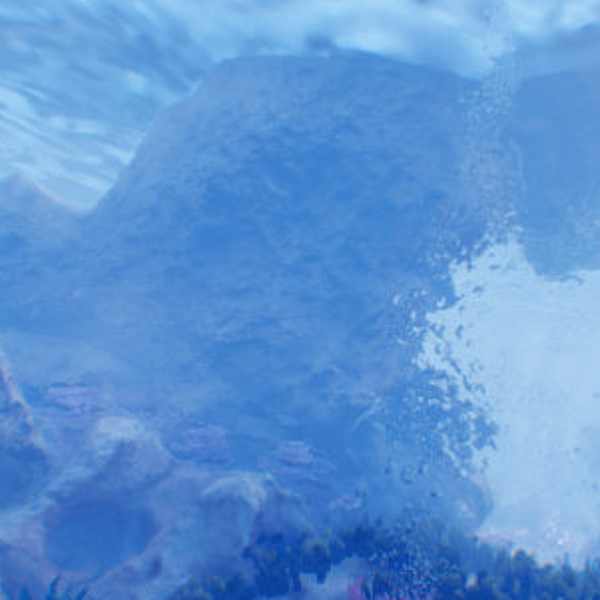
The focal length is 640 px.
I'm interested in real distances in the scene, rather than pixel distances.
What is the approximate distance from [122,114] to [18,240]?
8.84 metres

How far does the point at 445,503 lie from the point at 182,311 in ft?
26.8

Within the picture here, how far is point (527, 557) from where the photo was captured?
918 cm

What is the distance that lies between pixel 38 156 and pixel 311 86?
1757cm

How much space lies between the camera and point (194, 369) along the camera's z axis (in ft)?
51.2

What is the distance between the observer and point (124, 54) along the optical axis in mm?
18397

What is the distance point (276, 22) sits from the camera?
15.4 m

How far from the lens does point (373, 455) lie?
51.8 ft

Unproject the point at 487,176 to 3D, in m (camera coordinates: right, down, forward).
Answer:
(4.70, -3.02, 15.67)

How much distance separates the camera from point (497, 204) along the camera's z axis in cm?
1560

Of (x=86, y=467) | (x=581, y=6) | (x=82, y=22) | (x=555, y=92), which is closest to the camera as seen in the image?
(x=86, y=467)

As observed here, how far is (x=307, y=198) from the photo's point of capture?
16.4 metres

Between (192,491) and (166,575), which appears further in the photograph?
(192,491)

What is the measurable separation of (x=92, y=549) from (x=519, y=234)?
14.6m

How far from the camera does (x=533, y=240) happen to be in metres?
19.7

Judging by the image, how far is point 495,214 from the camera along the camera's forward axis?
51.2ft

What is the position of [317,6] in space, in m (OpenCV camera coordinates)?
(0.47, -6.41, 14.50)

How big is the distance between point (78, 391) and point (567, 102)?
1342cm

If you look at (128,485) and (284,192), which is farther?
(284,192)

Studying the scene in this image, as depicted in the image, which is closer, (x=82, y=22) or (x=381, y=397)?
(x=381, y=397)

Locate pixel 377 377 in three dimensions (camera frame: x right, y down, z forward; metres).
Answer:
(1.96, 1.94, 15.39)

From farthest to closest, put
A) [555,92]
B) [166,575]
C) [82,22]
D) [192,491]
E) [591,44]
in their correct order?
[82,22] → [555,92] → [591,44] → [192,491] → [166,575]

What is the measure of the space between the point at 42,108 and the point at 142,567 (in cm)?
1845
